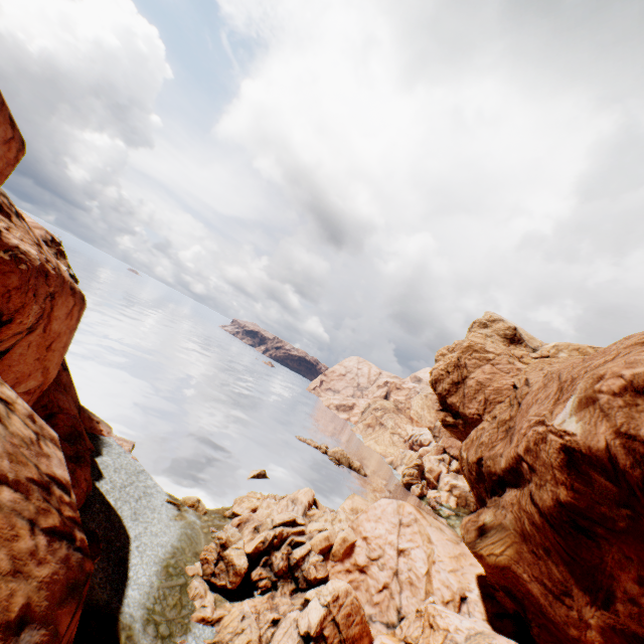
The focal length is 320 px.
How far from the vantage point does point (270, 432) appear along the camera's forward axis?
6344 centimetres

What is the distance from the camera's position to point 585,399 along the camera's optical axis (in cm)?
1266

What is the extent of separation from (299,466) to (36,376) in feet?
140

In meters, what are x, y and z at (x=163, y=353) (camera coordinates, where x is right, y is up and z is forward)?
(-38.64, -7.73, 78.50)

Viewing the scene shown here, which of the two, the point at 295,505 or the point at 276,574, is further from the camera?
the point at 295,505

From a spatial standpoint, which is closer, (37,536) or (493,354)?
(37,536)

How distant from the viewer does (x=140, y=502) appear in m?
25.0

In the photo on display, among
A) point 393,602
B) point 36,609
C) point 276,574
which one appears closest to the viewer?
point 36,609

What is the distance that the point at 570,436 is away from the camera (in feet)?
42.2

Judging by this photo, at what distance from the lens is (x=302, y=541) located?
83.4 ft

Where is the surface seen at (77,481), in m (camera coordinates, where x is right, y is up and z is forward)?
(-15.55, -10.16, 20.52)

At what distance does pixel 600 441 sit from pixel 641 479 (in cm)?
146

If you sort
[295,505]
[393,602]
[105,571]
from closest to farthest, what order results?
[105,571] → [393,602] → [295,505]

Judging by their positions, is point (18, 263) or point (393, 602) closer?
point (18, 263)

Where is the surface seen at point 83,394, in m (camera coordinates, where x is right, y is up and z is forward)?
(-28.90, -8.82, 38.94)

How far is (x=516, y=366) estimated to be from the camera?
48312mm

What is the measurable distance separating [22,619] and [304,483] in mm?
50319

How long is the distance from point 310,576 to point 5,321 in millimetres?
24390

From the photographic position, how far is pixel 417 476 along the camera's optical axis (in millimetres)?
76375

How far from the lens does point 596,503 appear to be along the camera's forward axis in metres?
12.0

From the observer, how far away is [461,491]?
74.3 metres

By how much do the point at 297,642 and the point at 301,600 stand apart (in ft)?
17.2

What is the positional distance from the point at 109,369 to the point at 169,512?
3316cm
